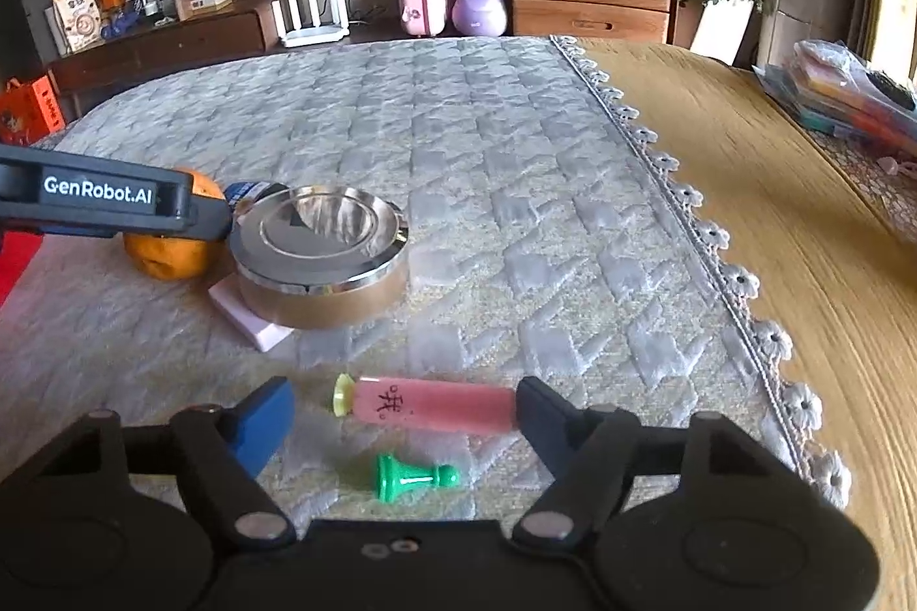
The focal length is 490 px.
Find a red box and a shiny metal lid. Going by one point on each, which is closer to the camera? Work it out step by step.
Red box: pixel (26, 111), depth ≈ 166.9 cm
Shiny metal lid: pixel (305, 241), depth ≈ 19.7 cm
Comparison: 19.7 < 166.9
Closer to the camera: shiny metal lid
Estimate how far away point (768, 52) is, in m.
1.21
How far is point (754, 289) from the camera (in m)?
0.19
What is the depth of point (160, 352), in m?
0.20
